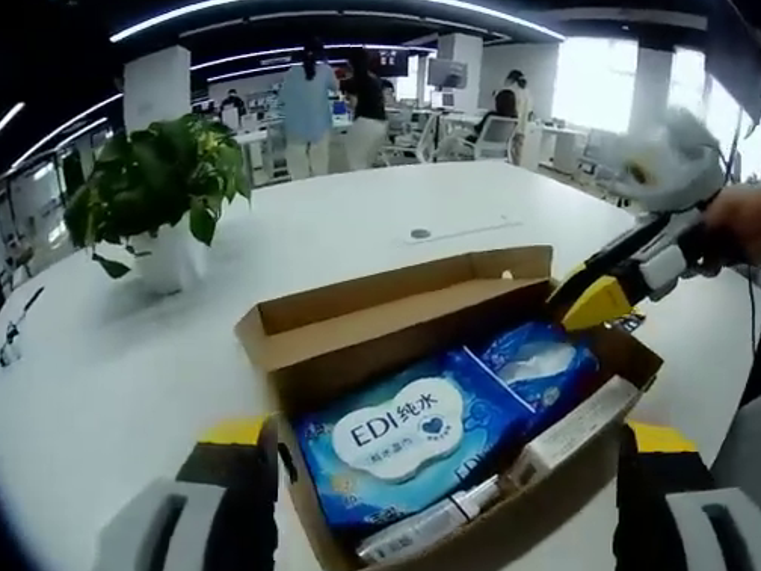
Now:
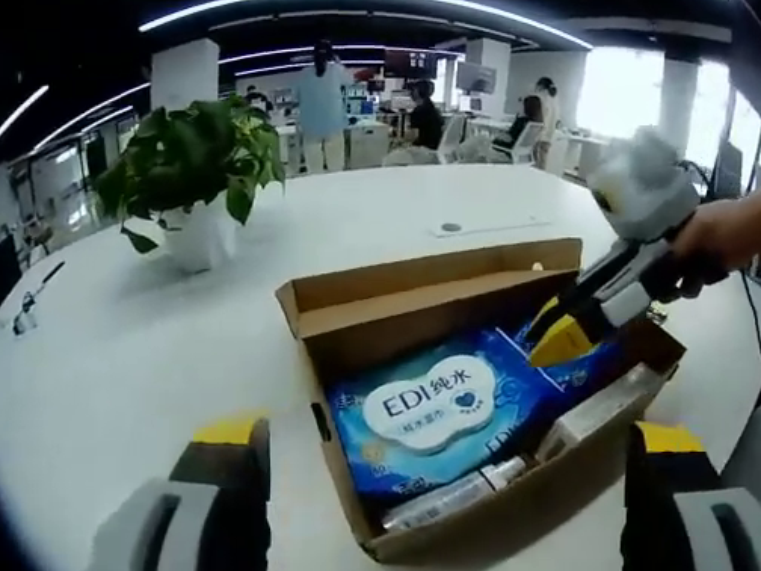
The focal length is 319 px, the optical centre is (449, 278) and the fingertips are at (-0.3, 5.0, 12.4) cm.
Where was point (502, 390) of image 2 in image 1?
[471, 413]
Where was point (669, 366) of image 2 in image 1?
[646, 378]
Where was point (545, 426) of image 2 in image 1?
[516, 450]
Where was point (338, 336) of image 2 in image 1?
[303, 366]
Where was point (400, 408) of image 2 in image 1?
[368, 437]
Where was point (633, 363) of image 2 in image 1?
[608, 376]
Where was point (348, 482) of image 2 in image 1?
[317, 517]
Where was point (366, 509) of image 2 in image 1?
[339, 541]
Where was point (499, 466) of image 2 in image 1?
[470, 491]
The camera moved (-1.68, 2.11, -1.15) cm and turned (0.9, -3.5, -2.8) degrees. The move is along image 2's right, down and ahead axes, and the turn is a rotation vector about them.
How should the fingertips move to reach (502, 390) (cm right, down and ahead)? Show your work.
Same point in image 1: (471, 413)
Lens distortion: too large to triangulate
Estimated depth ≈ 24.5 cm
Right of the camera ≈ 4.3 cm
Down from the camera ≈ 9.1 cm
From the fingertips = (right, down, depth) - fingertips = (4.3, 9.1, 24.5) - (-0.3, 5.0, 12.4) = (4.6, 4.1, 12.1) cm
Between the fingers? no
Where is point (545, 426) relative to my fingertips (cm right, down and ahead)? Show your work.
Same point in image 1: (516, 450)
Lens distortion: too large to triangulate
Estimated depth ≈ 23.7 cm
Right of the camera ≈ 8.0 cm
Down from the camera ≈ 12.4 cm
From the fingertips = (right, down, depth) - fingertips = (8.0, 12.4, 23.7) - (-0.3, 5.0, 12.4) = (8.3, 7.4, 11.3) cm
Between the fingers? no
